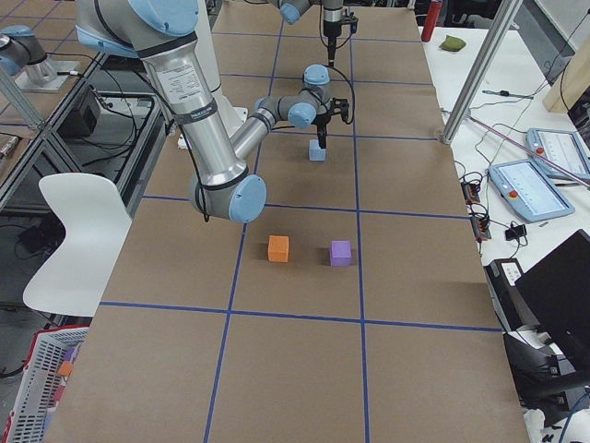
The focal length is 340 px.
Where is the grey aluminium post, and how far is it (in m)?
(484, 65), 1.137 m
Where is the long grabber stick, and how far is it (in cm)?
(479, 123), 166.0 cm
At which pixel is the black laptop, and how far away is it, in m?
(555, 291), 0.875 m
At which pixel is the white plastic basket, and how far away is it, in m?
(35, 401), 1.505 m
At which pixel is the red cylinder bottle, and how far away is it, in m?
(433, 14), 1.970 m
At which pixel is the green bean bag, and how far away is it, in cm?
(451, 42), 203.8 cm
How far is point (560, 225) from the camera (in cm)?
132.1
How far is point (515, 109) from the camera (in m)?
1.73
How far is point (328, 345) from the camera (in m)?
0.96
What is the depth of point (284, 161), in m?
1.38
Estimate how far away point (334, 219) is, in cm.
121.5
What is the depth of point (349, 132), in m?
1.48
